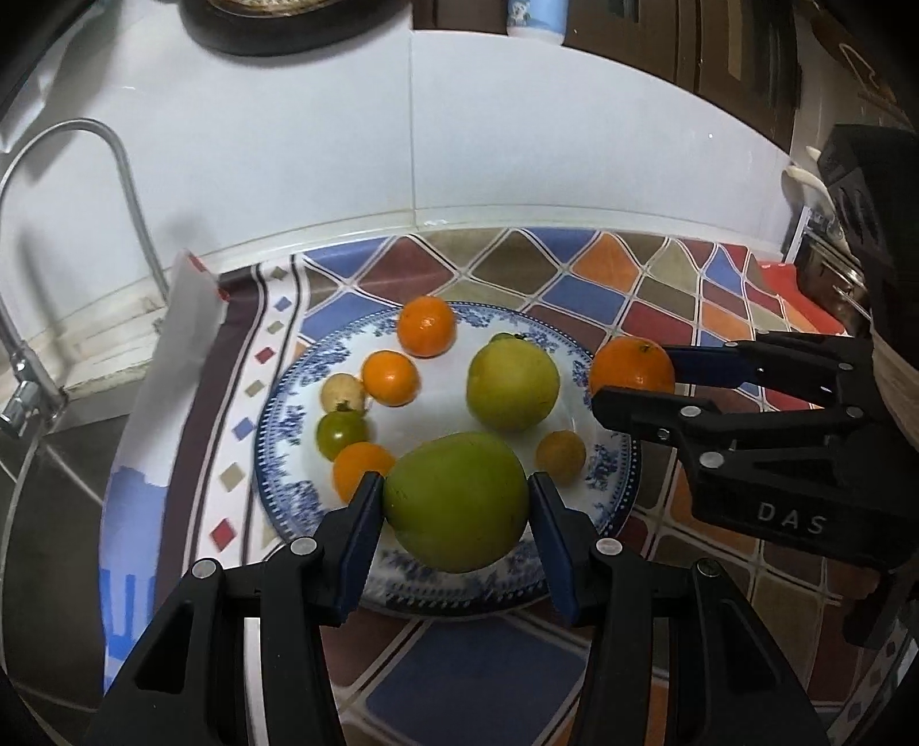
Question: To get to the green fruit at pixel (x=456, y=502), must the plate at pixel (x=622, y=482) move right or left in the picture?
Answer: Left

Question: At a 0.08 meters opening, is the green fruit at pixel (x=456, y=502) narrow enough for the gripper fingers? (Y/N)
Answer: Y

Question: If the green fruit at pixel (x=456, y=502) were pushed to the plate at pixel (x=622, y=482), would it move closer to the viewer or farther from the viewer?
Answer: Farther

